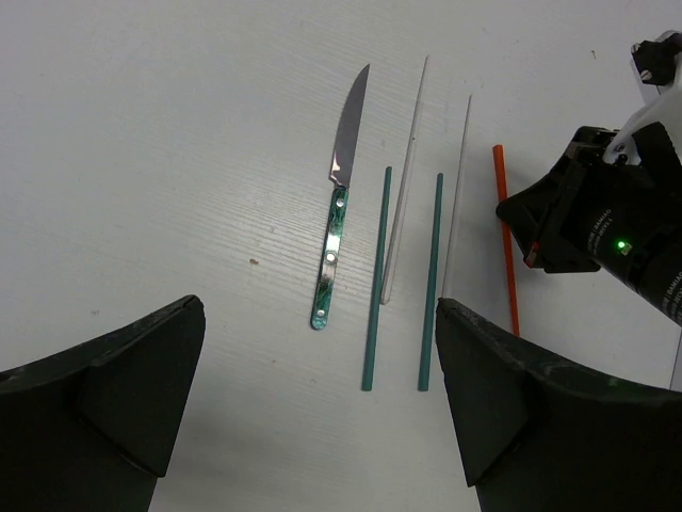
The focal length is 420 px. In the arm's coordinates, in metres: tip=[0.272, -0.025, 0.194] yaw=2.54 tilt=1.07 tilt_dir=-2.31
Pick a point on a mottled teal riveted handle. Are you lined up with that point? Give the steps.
Mottled teal riveted handle: at (339, 197)
Where the gripper would land if lowered straight down: (270, 319)
Gap right in the image: about 0.054 m
Gap up in the image: about 0.100 m
Image right, in the arm's axes = (cos(yaw), sin(yaw)) = (cos(2.54), sin(2.54)) = (-0.824, 0.566)
Image up, in the arm's axes = (-sin(yaw), cos(yaw)) = (-0.566, -0.824)
Move = gap right * image right + gap up * image up = 0.054 * (-0.824, 0.566) + 0.100 * (-0.566, -0.824) = (-0.101, -0.052) m
Goal = tip + move = (0.272, -0.025) + (-0.101, -0.052) = (0.171, -0.077) m
Distance to move = sqrt((-0.101)^2 + (-0.052)^2) = 0.114 m
Lined up (within 0.02 m)? 0.114 >= 0.02, so no
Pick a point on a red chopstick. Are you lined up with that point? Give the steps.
Red chopstick: at (498, 152)
Where the gripper would land if lowered straight down: (270, 319)
Gap right in the image: about 0.204 m
Gap up in the image: about 0.155 m
Image right, in the arm's axes = (cos(yaw), sin(yaw)) = (cos(2.54), sin(2.54)) = (-0.824, 0.566)
Image up, in the arm's axes = (-sin(yaw), cos(yaw)) = (-0.566, -0.824)
Move = gap right * image right + gap up * image up = 0.204 * (-0.824, 0.566) + 0.155 * (-0.566, -0.824) = (-0.256, -0.012) m
Goal = tip + move = (0.272, -0.025) + (-0.256, -0.012) = (0.016, -0.037) m
Distance to move = sqrt((-0.256)^2 + (-0.012)^2) = 0.256 m
Lined up (within 0.02 m)? 0.256 >= 0.02, so no
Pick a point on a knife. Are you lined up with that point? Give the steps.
Knife: at (348, 123)
Where the gripper would land if lowered straight down: (270, 319)
Gap right in the image: about 0.063 m
Gap up in the image: about 0.168 m
Image right, in the arm's axes = (cos(yaw), sin(yaw)) = (cos(2.54), sin(2.54)) = (-0.824, 0.566)
Image up, in the arm's axes = (-sin(yaw), cos(yaw)) = (-0.566, -0.824)
Move = gap right * image right + gap up * image up = 0.063 * (-0.824, 0.566) + 0.168 * (-0.566, -0.824) = (-0.147, -0.103) m
Goal = tip + move = (0.272, -0.025) + (-0.147, -0.103) = (0.125, -0.128) m
Distance to move = sqrt((-0.147)^2 + (-0.103)^2) = 0.179 m
Lined up (within 0.02 m)? 0.179 >= 0.02, so no
